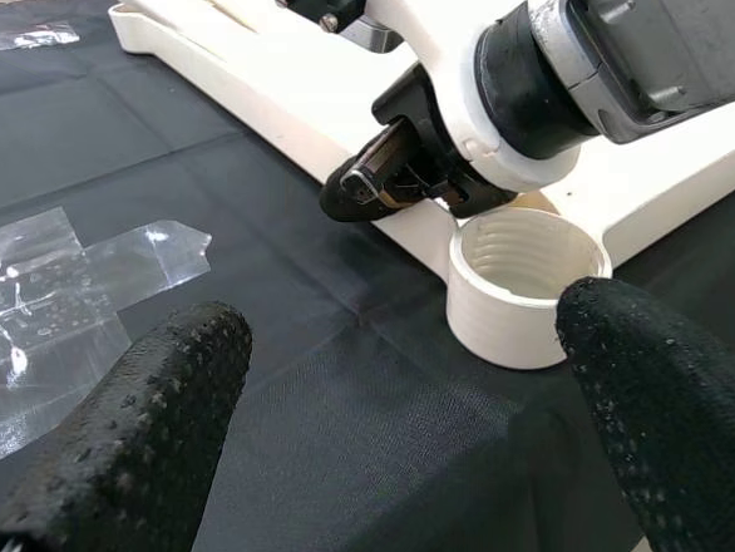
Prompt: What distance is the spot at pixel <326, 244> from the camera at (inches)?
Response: 10.1 inches.

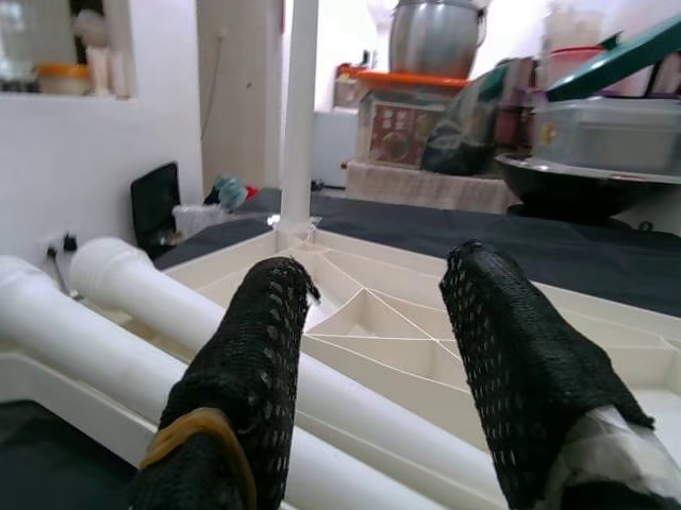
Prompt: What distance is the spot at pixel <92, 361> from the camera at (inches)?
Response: 9.1 inches.

